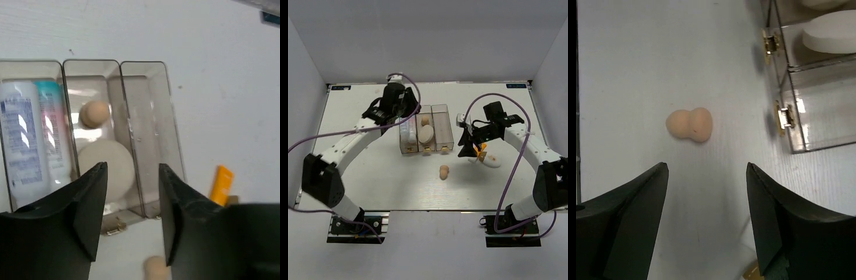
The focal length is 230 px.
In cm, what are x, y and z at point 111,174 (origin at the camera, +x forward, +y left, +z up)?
(31.4, 3.9, -4.7)

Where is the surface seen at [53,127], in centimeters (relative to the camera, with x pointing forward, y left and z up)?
(28.9, 11.0, 1.5)

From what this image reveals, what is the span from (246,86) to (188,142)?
21.5cm

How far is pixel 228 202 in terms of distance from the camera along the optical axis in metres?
0.44

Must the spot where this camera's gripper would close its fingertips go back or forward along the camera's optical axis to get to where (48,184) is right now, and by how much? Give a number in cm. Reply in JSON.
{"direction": "forward", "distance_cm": 11.2}

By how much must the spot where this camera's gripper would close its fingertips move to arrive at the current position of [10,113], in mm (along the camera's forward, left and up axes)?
(96, 135, 47)

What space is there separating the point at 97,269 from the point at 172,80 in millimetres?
344

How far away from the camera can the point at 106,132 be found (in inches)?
14.50

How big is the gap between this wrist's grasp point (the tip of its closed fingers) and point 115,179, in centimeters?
16.9

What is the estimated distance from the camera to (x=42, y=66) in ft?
0.97

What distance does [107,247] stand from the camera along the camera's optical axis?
0.35 meters

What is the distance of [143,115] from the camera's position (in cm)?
40.0

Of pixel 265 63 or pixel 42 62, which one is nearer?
pixel 42 62

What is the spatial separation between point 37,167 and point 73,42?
8.37 inches

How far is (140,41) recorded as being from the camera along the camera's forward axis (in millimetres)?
410

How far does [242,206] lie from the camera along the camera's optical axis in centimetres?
3.4

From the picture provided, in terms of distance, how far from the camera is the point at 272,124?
1.791ft

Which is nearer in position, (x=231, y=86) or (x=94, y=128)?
(x=94, y=128)

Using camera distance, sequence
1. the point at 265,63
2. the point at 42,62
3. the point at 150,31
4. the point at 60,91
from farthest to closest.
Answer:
1. the point at 265,63
2. the point at 150,31
3. the point at 60,91
4. the point at 42,62

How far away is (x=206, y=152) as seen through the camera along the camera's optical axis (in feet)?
1.48

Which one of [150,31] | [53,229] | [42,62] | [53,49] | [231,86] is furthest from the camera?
[231,86]

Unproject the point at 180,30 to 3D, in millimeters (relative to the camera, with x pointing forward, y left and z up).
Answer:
(451, -80, 215)

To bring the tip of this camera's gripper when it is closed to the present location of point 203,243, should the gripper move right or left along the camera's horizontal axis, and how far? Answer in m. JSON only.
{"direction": "right", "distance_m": 0.019}

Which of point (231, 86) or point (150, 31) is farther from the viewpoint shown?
point (231, 86)

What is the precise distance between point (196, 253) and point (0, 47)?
0.36 m

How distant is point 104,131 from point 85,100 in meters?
0.06

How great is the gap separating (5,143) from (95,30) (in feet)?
0.77
